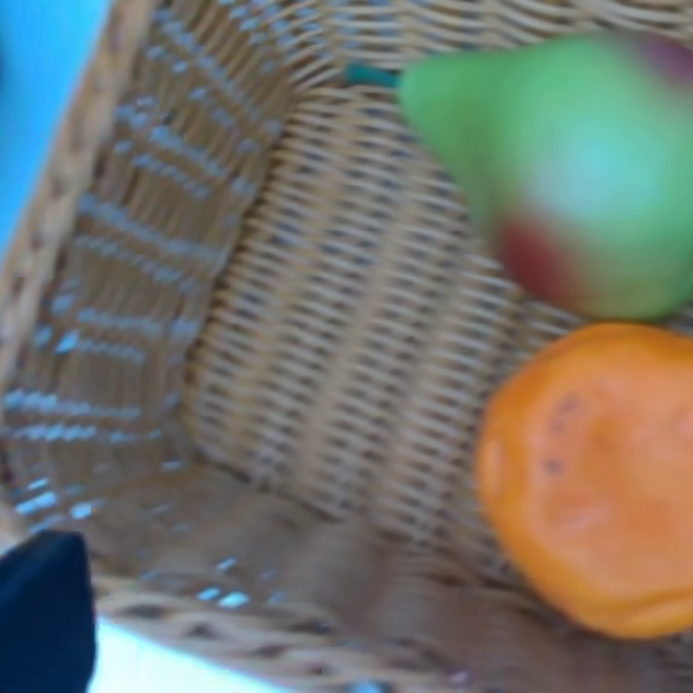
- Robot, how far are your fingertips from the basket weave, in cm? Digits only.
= 14.9
